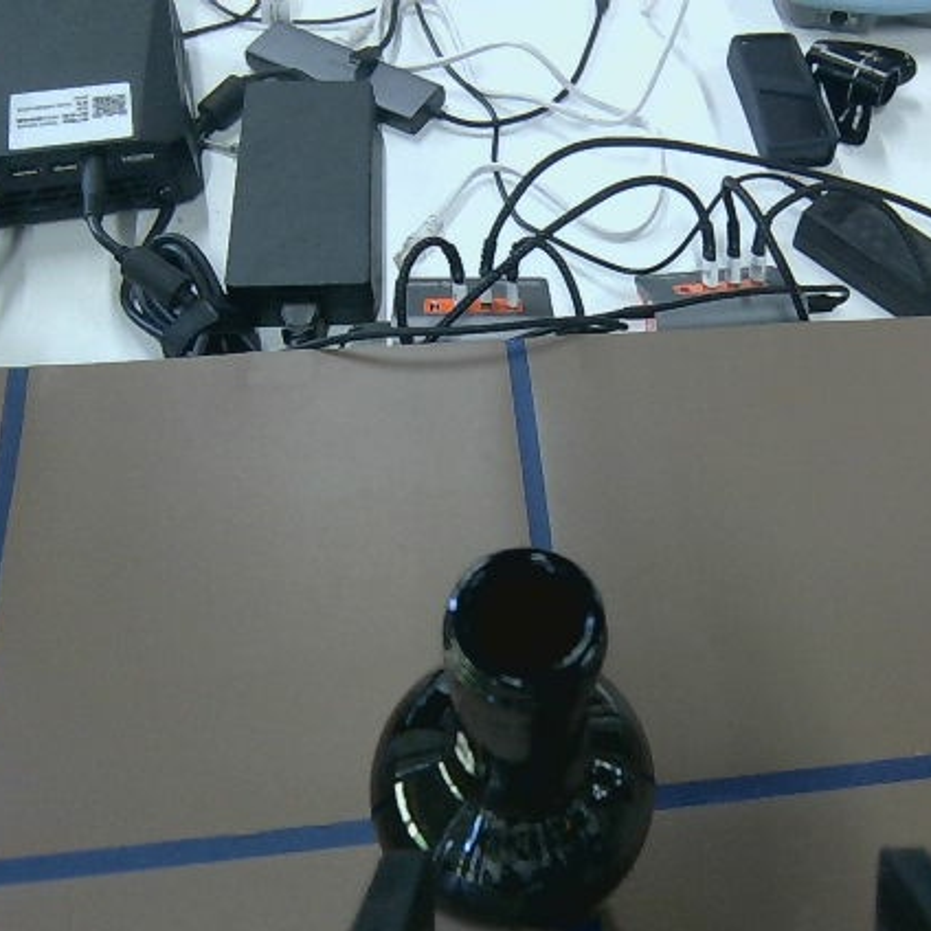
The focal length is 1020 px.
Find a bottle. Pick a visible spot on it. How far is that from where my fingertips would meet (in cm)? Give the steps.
Where the fingertips would meet: at (651, 896), depth ≈ 16.0 cm
Bottle: at (510, 769), depth ≈ 20.3 cm
Forward = object depth − fingertip depth = 20.3 − 16.0 = 4.3 cm
Right of the fingertips ≈ -2.5 cm
Down from the fingertips ≈ -1.0 cm
Distance = √(forward² + right² + down²) = √(4.3² + (-2.5)² + (-1.0)²) = 5.1 cm
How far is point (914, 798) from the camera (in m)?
0.417
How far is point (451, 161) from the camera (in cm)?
69.3
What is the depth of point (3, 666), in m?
0.421
